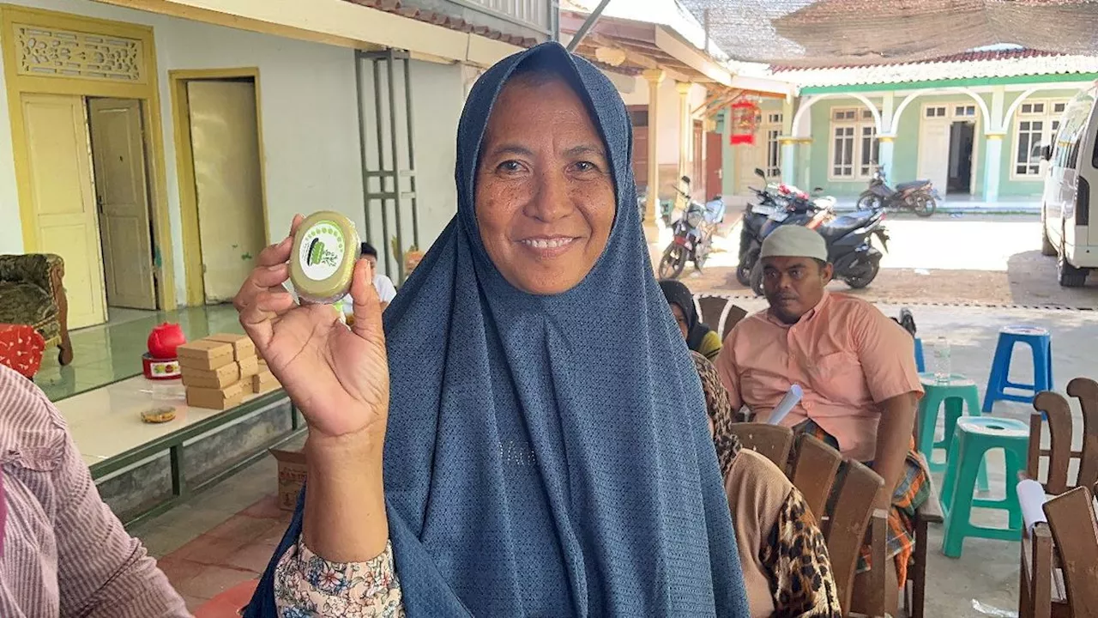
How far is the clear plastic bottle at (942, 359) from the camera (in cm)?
461.3
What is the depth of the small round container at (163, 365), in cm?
429.3
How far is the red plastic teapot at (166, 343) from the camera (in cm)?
433.2
